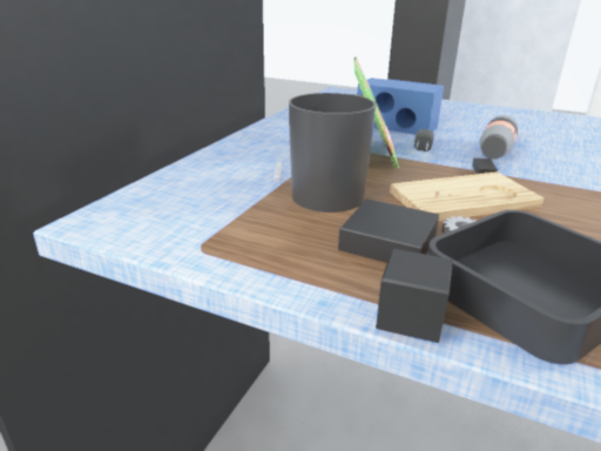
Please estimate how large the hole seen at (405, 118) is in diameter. 3.2 cm
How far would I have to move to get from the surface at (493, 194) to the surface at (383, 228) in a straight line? 17.8 cm
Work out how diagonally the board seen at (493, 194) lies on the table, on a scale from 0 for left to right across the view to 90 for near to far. 17 deg
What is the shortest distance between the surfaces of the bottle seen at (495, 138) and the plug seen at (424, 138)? 6.0 cm
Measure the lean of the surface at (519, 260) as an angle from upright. 90 deg
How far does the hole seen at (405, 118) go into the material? 5.5 cm
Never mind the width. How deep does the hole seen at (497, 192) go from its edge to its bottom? 0.4 cm
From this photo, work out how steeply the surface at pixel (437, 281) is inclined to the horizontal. 0 deg
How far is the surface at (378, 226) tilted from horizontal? 0 deg
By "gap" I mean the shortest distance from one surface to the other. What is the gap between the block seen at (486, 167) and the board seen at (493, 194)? 0.5 cm
